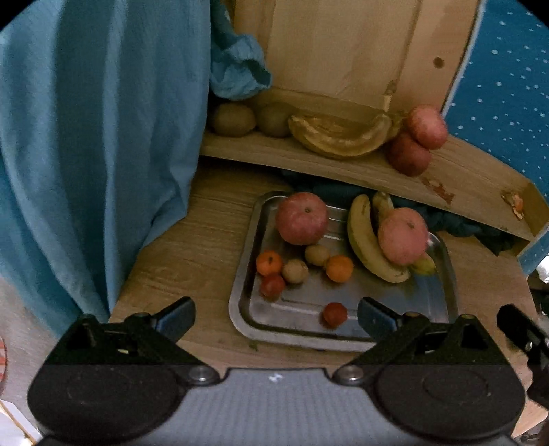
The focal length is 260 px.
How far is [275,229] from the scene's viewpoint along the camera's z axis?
0.334 m

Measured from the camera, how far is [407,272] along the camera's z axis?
296 millimetres

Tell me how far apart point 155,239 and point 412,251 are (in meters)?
0.314

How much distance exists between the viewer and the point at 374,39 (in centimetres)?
26.5

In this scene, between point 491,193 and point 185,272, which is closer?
point 185,272

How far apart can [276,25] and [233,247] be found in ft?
1.095

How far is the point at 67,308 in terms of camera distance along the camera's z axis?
0.773ft

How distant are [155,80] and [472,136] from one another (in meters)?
0.501

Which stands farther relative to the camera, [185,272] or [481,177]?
[481,177]

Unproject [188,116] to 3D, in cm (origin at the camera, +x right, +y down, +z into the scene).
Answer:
(-10.7, -15.1, 27.3)

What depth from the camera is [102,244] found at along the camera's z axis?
9.08 inches

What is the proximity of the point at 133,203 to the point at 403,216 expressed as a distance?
30.1 cm

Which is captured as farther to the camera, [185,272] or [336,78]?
[336,78]

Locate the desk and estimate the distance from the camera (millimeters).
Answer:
[192, 240], 311 millimeters

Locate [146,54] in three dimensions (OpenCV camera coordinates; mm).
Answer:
(-131, -188, 181)

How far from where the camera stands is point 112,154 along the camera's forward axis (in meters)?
0.178

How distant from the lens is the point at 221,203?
357mm

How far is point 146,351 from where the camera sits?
0.229 feet
